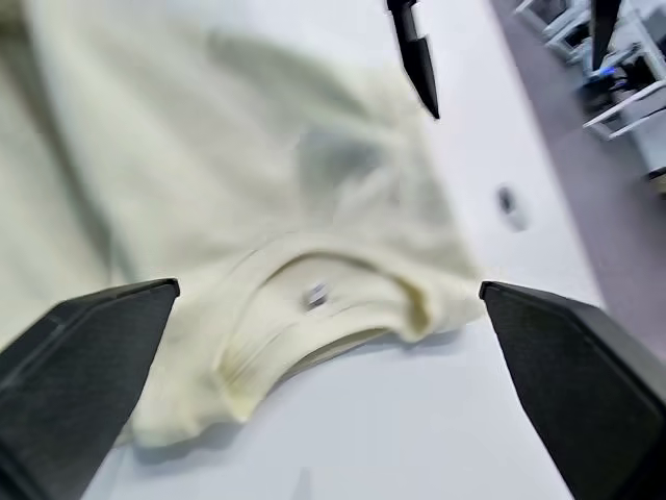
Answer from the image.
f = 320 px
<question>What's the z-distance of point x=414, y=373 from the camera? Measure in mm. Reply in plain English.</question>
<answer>Point x=414, y=373 sits 227mm from the camera.</answer>
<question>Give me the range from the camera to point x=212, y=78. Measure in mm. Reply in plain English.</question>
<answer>Point x=212, y=78 appears at a camera distance of 223mm.</answer>
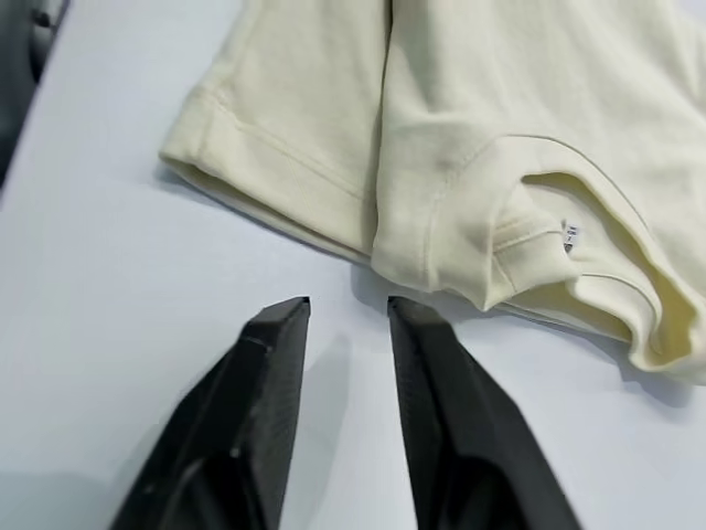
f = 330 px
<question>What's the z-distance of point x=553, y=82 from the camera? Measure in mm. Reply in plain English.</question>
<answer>Point x=553, y=82 sits 174mm from the camera.</answer>
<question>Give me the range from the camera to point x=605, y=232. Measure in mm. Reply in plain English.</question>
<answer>Point x=605, y=232 appears at a camera distance of 174mm.</answer>
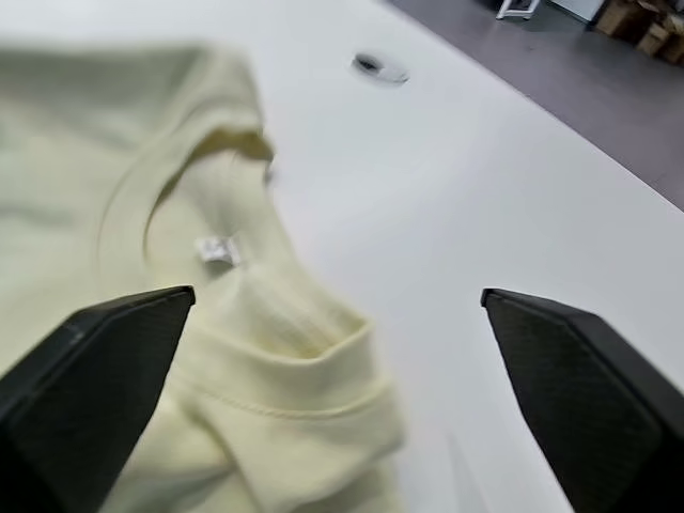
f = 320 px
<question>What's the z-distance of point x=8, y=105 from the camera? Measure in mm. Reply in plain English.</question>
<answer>Point x=8, y=105 sits 177mm from the camera.</answer>
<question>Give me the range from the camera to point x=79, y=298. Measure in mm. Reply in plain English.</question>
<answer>Point x=79, y=298 appears at a camera distance of 131mm.</answer>
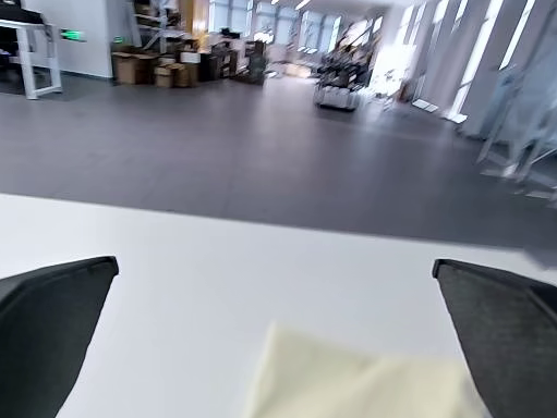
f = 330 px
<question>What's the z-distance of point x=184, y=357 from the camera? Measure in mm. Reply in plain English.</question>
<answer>Point x=184, y=357 sits 251mm from the camera.</answer>
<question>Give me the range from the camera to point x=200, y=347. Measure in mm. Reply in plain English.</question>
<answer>Point x=200, y=347 appears at a camera distance of 262mm.</answer>
